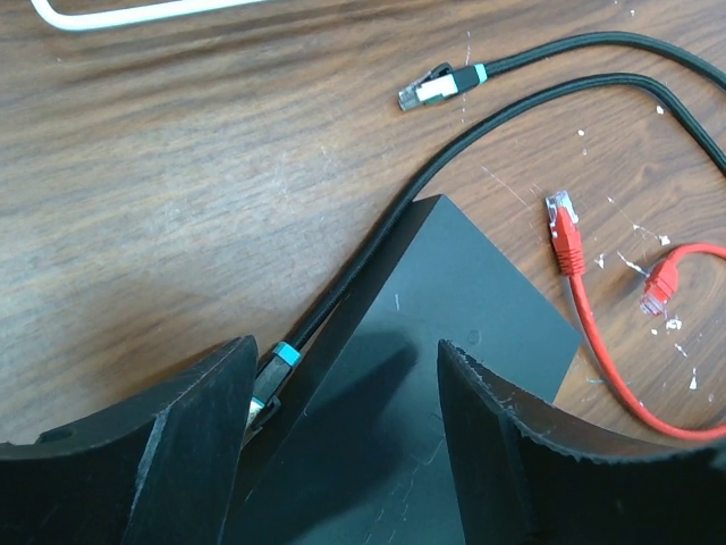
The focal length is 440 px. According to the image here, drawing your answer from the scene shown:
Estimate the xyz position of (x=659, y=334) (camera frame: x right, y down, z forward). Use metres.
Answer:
(0.180, 0.036, 0.272)

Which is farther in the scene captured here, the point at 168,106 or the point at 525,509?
the point at 168,106

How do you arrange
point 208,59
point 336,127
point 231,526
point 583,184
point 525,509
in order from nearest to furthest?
point 525,509 → point 231,526 → point 208,59 → point 336,127 → point 583,184

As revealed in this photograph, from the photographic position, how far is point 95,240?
13.6cm

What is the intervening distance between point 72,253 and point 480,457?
0.422 ft

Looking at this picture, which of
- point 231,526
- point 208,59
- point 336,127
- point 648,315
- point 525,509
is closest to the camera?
point 525,509

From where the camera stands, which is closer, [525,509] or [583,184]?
[525,509]

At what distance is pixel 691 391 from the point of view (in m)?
0.287

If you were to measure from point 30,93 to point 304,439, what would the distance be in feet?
0.434

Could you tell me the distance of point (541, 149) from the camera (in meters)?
0.228

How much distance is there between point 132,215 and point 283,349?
6.5cm

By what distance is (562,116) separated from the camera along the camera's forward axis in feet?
0.774

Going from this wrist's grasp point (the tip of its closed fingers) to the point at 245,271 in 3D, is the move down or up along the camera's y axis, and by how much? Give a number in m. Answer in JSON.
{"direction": "up", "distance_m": 0.026}

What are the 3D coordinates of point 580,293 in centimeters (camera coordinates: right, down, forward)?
(10.7, 0.9, 22.5)

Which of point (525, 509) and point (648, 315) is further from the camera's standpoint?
point (648, 315)

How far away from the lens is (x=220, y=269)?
0.500 feet

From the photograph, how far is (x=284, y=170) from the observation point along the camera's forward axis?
0.164m

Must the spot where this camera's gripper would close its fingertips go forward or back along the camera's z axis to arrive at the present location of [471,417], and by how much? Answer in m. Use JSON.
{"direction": "back", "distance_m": 0.047}

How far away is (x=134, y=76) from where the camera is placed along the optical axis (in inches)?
5.58

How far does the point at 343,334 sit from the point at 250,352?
1.24 inches

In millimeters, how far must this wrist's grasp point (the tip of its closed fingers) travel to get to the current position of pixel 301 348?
21

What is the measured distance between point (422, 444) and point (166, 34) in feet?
0.545

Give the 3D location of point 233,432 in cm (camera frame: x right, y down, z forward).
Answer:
(-3.7, 4.2, 12.0)

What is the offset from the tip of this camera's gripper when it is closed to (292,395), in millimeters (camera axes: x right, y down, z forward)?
(-18, 16, 1)

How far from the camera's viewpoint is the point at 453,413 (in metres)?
0.120

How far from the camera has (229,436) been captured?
0.386ft

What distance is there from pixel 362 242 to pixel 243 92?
0.070m
